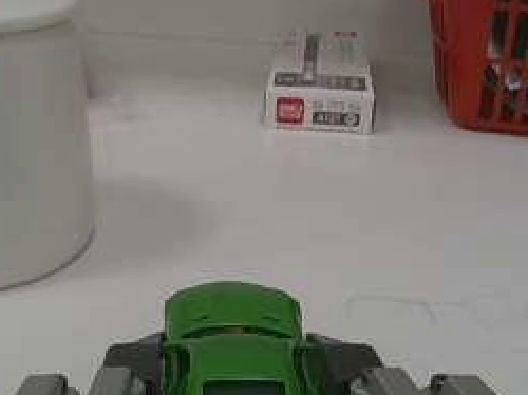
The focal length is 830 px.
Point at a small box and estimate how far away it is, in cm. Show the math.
Pixel: (322, 91)
Opposite edges: (269, 77), (370, 83)
Size in the image = √((370 − 269)² + (83 − 77)²) = 101 px
Physical size ≈ 5.5 cm
Depth = focal length × physical size / size in the image = 830 × 5.5 / 101 = 45.2 cm
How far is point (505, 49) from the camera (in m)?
0.418
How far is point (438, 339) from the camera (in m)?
0.267
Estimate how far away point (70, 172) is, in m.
0.299
